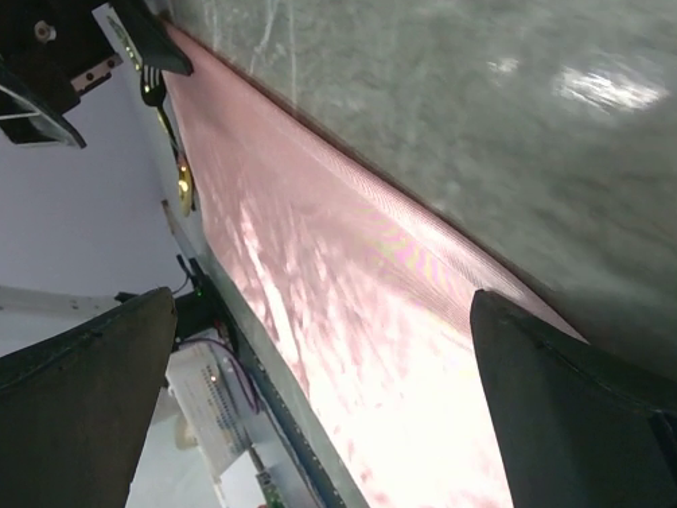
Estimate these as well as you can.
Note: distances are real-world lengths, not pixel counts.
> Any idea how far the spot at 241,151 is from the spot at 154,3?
About 18.0 cm, straight-line.
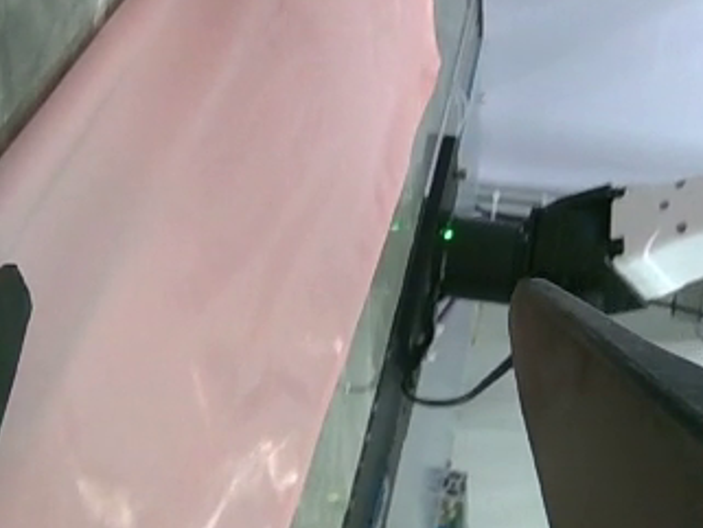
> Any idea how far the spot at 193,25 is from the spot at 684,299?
About 97.8 cm, straight-line.
